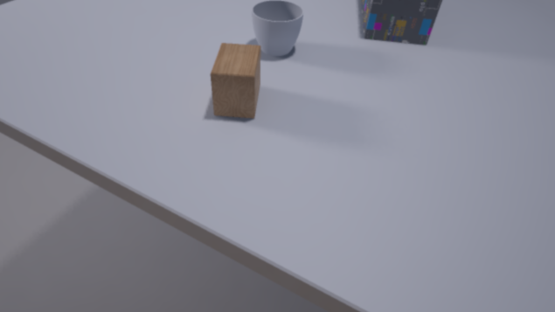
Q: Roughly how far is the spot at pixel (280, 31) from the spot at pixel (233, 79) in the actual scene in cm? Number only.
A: 13.8
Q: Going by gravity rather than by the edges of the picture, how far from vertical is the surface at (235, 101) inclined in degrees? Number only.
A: 0
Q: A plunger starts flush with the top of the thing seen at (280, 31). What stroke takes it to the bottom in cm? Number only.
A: 5.6
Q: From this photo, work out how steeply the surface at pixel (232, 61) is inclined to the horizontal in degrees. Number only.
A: 0
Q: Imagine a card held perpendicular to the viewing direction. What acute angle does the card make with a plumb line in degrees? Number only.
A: 46
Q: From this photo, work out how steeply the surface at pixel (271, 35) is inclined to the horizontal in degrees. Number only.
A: 81
